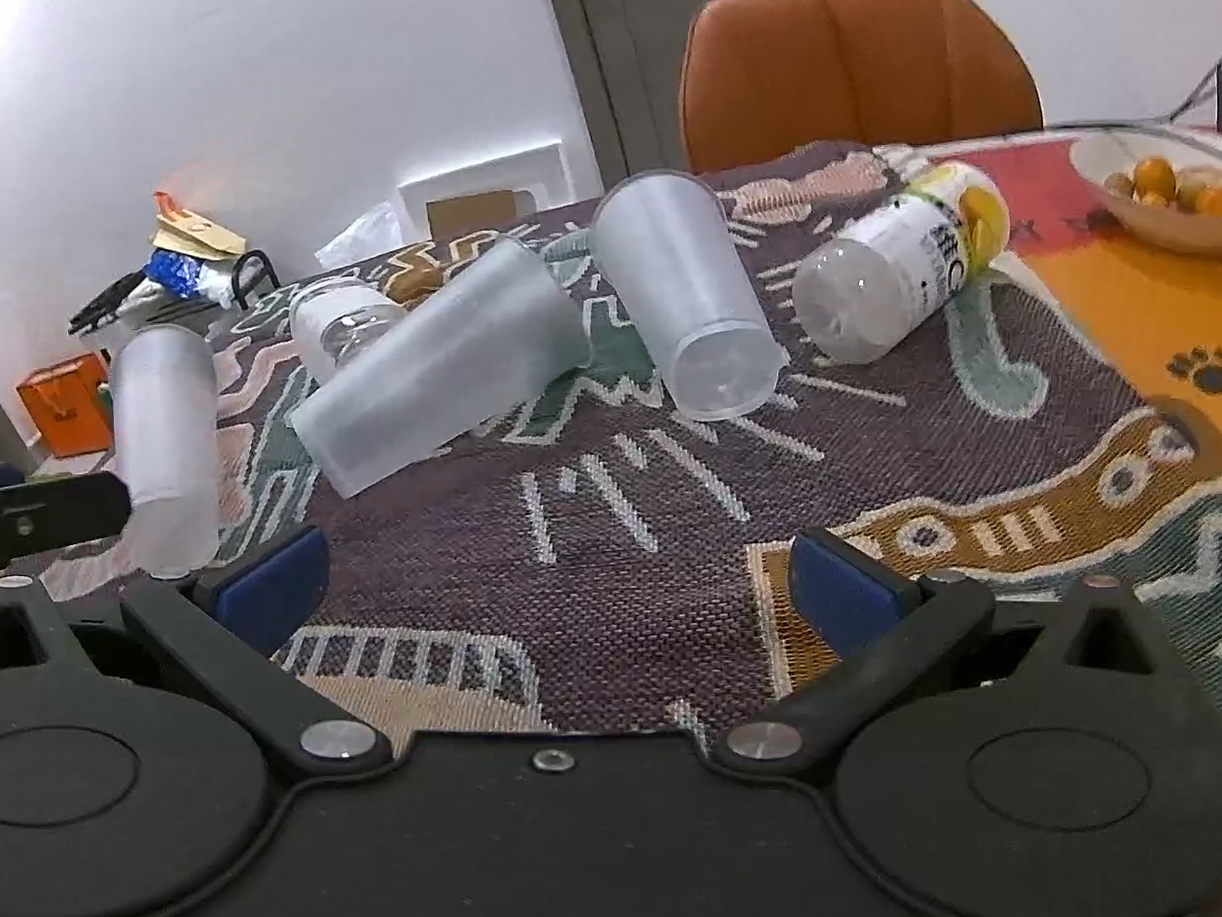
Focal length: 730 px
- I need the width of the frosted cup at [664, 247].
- The real width of the frosted cup at [664, 247] is roughly 0.061 meters.
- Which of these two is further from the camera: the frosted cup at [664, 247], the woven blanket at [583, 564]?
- Of the frosted cup at [664, 247] and the woven blanket, the one sitting further away is the frosted cup.
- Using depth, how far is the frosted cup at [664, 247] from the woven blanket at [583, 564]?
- The woven blanket at [583, 564] lies at a distance from the frosted cup at [664, 247] of about 0.168 meters.
